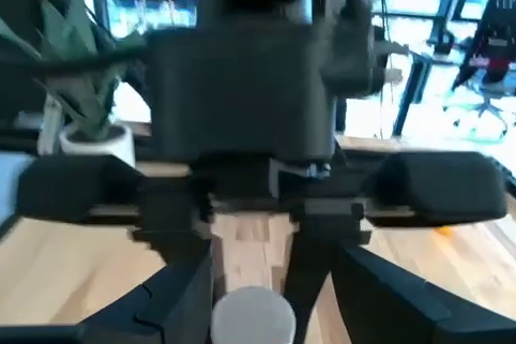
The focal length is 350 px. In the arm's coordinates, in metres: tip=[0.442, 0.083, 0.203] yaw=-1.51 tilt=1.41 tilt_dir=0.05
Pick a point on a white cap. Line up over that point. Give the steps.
White cap: at (253, 316)
Going straight down, the gripper lands: below the picture
Offset right in the picture ≈ -0.007 m
Offset up in the picture ≈ -0.012 m (measured parallel to the ground, though from here the point appears above the landing spot)
Picture right, in the arm's axes = (cos(yaw), sin(yaw)) = (cos(-1.51), sin(-1.51)) = (0.061, -0.998)
Picture up, in the arm's axes = (-sin(yaw), cos(yaw)) = (0.998, 0.061)
Move = offset right × picture right + offset up × picture up = -0.007 × (0.061, -0.998) + (-0.012) × (0.998, 0.061) = (-0.012, 0.006) m
New position = tip + move = (0.442, 0.083) + (-0.012, 0.006) = (0.430, 0.089) m
Distance to move = √((-0.012)² + 0.006²) = 0.013 m
Already lined up (within 0.02 m)? 0.013 < 0.02, so yes
